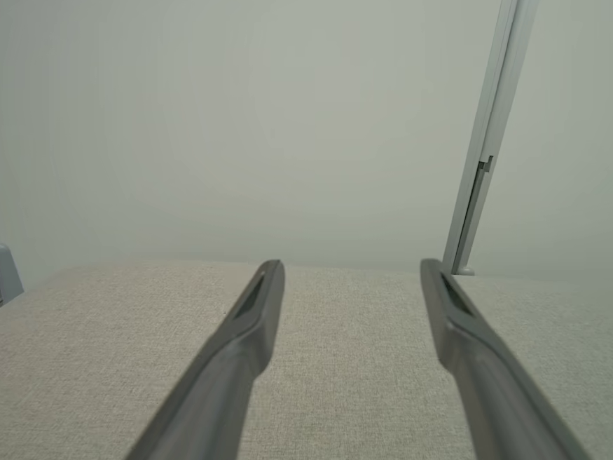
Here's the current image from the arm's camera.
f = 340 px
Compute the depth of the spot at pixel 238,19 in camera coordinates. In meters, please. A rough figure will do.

It's about 0.58 meters away.

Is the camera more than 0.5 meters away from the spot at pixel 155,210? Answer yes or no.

Yes.

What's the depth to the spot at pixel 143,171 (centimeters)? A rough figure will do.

That's 70 centimeters.

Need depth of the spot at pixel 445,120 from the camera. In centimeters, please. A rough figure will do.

Around 63 centimeters.

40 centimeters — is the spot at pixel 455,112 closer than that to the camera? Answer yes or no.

No.

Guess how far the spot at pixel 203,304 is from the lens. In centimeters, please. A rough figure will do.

The depth is 38 centimeters.

